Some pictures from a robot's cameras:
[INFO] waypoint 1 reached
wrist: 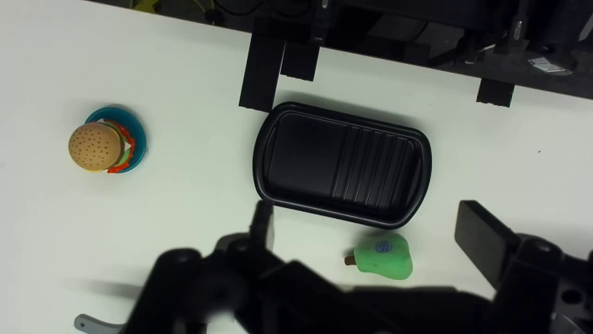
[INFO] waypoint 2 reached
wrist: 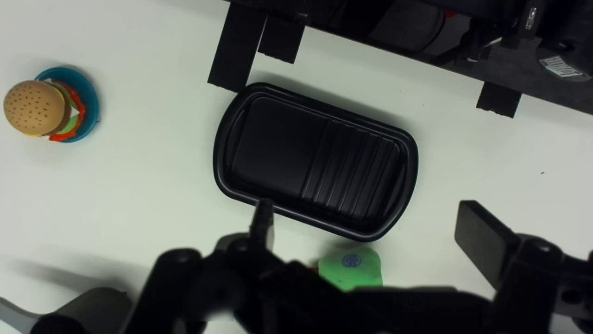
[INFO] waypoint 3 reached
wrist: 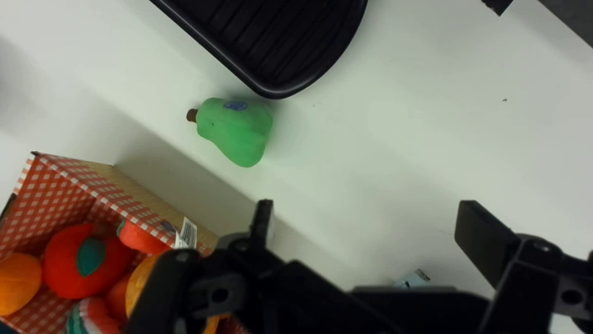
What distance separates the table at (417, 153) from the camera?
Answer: 37.6 cm
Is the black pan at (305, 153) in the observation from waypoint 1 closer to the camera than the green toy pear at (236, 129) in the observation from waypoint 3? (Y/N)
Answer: N
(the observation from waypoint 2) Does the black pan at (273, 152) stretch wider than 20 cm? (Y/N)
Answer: N
